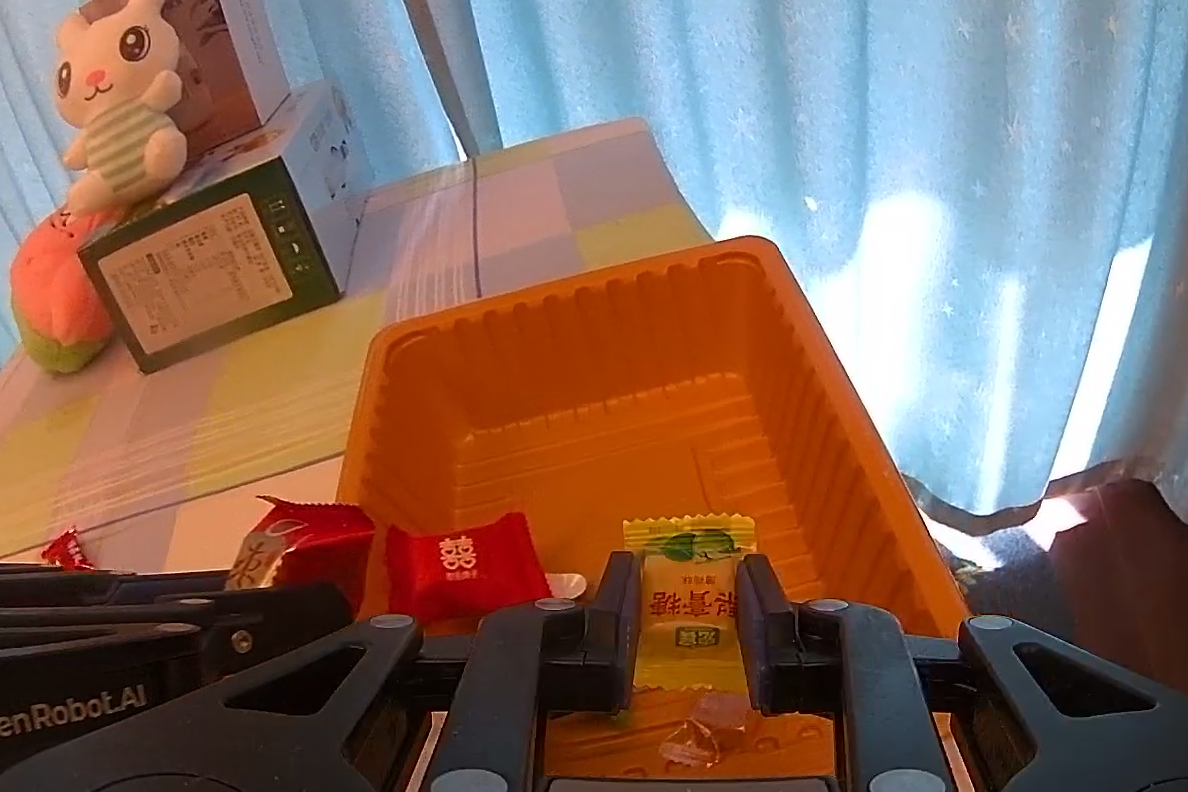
Teleop here, how wide is the red candy at [469, 570] so I can set the jaws?
=> 3.5 cm
Which one's further back, the orange tray at [686, 381] or the red candy at [469, 570]?
=> The orange tray
